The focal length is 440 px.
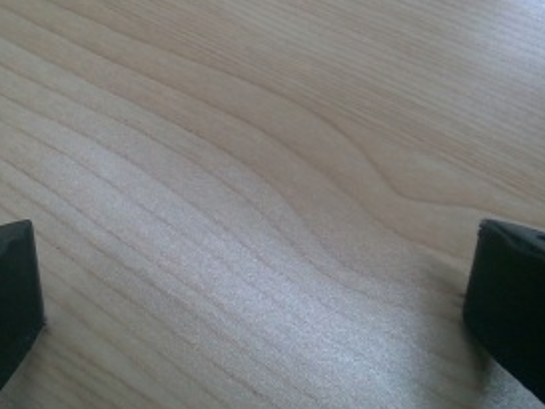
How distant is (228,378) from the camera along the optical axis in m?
0.092

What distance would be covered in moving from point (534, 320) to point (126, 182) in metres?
0.091

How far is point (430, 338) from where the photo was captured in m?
0.101

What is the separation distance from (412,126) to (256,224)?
0.053 meters

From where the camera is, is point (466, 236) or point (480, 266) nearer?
point (480, 266)

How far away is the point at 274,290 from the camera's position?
0.102 metres

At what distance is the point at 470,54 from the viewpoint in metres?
0.142

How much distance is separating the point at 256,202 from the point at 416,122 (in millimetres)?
52

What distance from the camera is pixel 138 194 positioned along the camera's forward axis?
11.0 cm

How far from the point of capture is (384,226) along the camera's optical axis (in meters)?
0.112

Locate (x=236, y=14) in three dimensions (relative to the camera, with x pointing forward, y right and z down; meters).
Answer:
(0.144, -0.012, -0.063)

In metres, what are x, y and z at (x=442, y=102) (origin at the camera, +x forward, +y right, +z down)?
(0.132, 0.048, -0.029)

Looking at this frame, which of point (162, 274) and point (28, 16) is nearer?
point (162, 274)

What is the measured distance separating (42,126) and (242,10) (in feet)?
0.246

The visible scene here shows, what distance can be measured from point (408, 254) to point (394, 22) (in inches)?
3.15

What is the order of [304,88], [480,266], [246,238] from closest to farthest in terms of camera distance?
[480,266] < [246,238] < [304,88]

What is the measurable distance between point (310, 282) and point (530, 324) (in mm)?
43

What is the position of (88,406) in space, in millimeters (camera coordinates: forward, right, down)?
(87, -39, 43)

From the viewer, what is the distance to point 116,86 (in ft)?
0.414

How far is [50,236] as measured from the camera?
0.103 metres

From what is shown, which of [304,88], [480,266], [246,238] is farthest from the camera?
[304,88]

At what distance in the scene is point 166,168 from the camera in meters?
0.114
